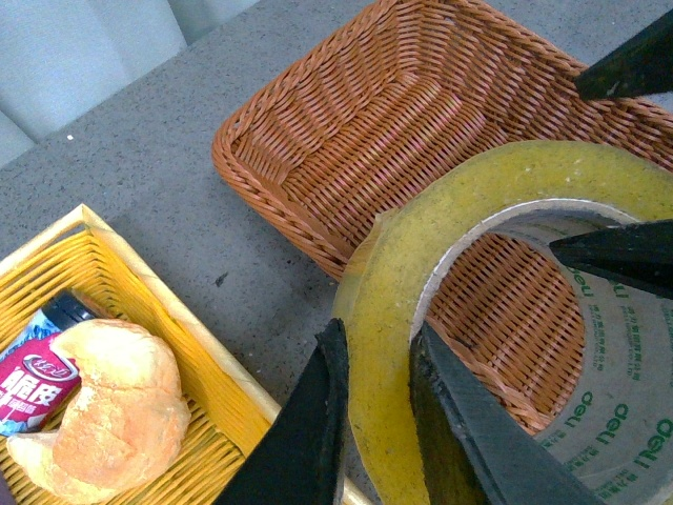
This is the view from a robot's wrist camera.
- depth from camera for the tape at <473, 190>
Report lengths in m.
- I'd say 0.100 m.
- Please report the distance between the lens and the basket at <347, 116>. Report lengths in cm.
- 34.8 cm.
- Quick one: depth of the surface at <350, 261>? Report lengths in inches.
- It's 4.5 in away.
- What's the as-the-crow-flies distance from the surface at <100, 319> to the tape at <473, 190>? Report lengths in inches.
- Close to 8.5 in.
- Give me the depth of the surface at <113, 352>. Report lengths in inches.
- I'd say 8.5 in.
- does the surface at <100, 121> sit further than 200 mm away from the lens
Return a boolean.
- true
